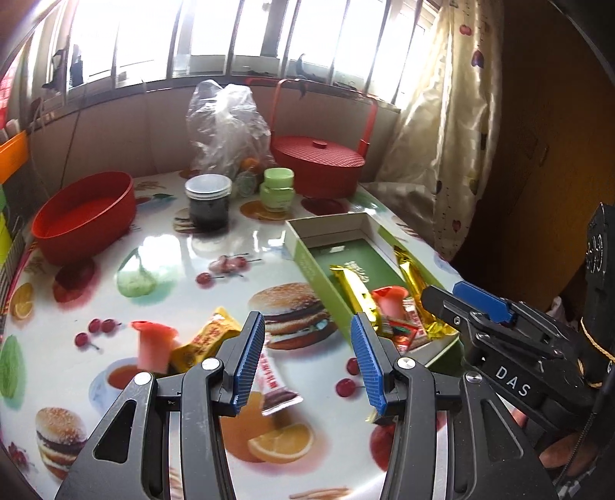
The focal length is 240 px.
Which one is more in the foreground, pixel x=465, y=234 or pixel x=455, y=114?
Pixel x=455, y=114.
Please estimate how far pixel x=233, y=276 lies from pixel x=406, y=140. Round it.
Around 72 cm.
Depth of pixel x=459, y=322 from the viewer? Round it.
Around 12 cm.
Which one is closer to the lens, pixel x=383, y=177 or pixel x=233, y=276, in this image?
Pixel x=233, y=276.
